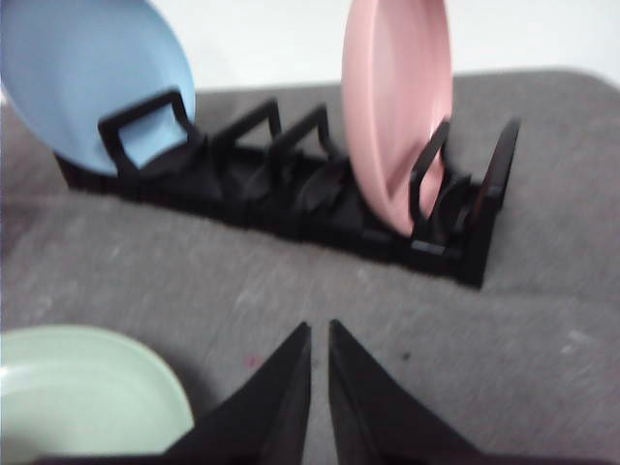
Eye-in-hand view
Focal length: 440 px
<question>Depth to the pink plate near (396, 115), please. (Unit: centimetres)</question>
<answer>34.5</answer>
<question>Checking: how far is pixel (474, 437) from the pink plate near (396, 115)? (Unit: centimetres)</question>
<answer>23.2</answer>
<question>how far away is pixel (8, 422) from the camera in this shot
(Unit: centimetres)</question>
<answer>22.5</answer>
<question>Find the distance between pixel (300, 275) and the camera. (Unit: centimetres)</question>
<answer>31.9</answer>
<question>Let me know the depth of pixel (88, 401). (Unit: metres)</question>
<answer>0.234</answer>
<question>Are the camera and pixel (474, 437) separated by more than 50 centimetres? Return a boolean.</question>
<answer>false</answer>
